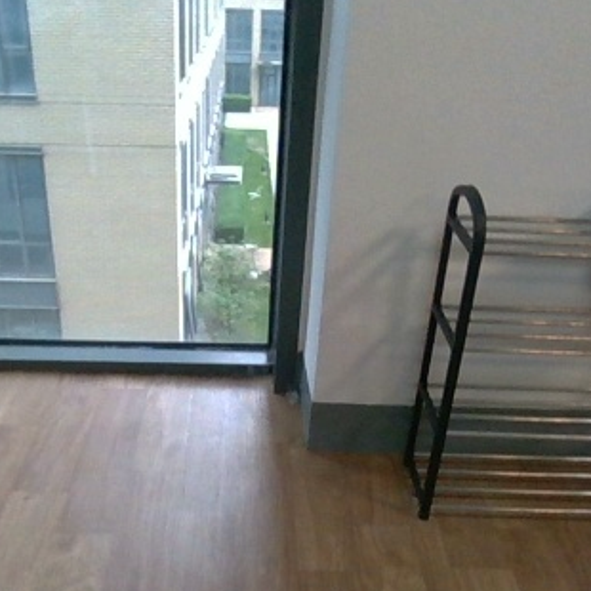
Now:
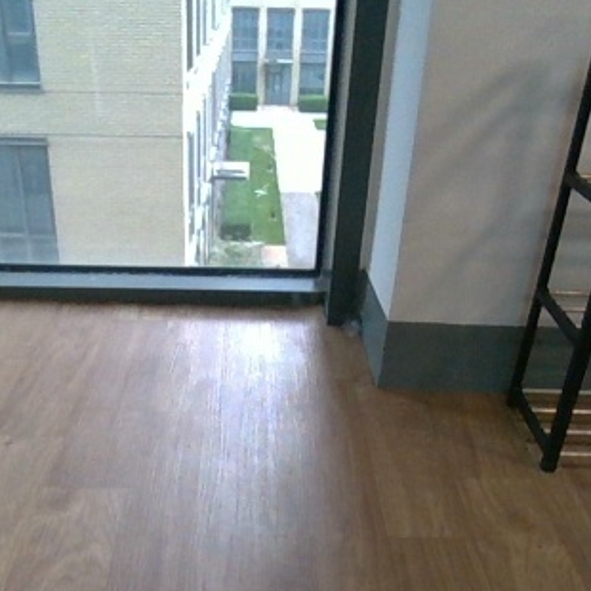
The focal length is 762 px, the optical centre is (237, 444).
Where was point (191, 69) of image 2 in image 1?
[184, 79]
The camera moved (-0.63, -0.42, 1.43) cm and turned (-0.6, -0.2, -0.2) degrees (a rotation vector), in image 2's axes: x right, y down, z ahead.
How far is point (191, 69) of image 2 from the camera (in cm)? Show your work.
Same point in image 1: (184, 79)
Lens distortion: small
With the camera's turn undone = (184, 79) rotated by (0.6, 0.2, 0.2) degrees = (188, 69)
Parallax in x = 188 - 191 = -3 px, too small to triangulate
Depth ≈ 147.5 cm
